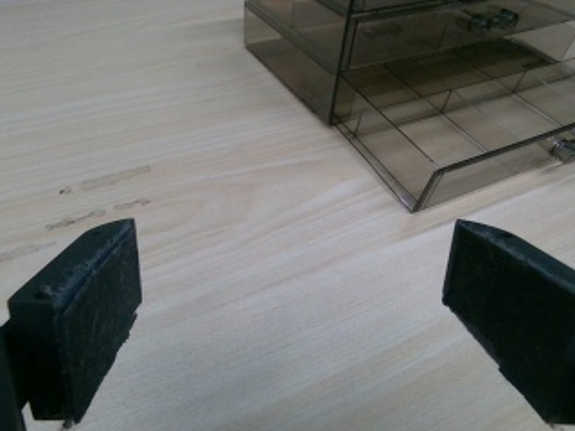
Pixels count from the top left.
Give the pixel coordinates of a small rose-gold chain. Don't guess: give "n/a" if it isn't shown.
n/a
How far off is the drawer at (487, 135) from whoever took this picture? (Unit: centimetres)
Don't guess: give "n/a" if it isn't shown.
About 26.9 cm
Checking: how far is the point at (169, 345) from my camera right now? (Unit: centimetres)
About 15.6 cm
